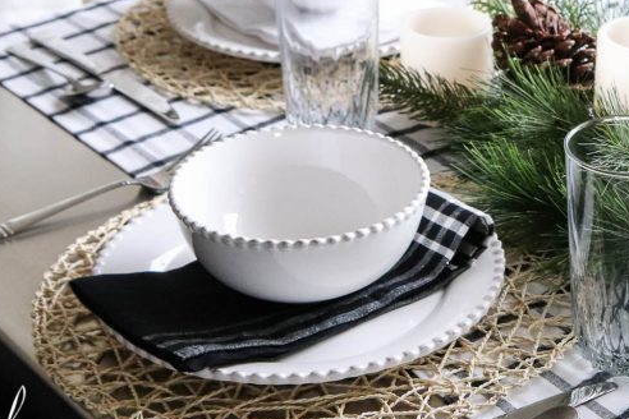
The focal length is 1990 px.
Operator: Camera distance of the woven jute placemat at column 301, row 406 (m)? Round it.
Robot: about 1.3m
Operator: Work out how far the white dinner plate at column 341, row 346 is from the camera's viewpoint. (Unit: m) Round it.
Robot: about 1.3m
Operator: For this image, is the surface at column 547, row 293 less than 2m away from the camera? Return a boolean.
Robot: true
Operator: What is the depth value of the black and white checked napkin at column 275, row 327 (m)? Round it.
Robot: about 1.3m
